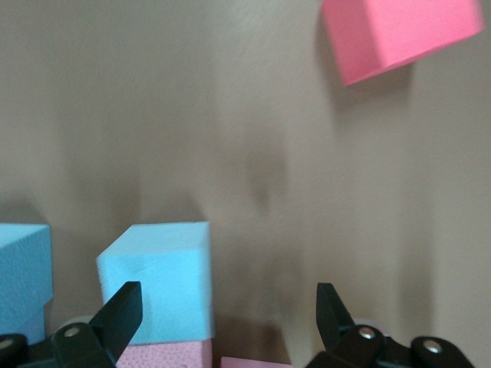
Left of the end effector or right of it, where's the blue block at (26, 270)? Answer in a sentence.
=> From the hand's current position, the blue block at (26, 270) is to the left.
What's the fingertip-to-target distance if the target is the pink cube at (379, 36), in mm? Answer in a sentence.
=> Measured at the fingertips, my distance to the pink cube at (379, 36) is 170 millimeters.
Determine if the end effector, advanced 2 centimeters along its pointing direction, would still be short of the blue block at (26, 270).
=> yep
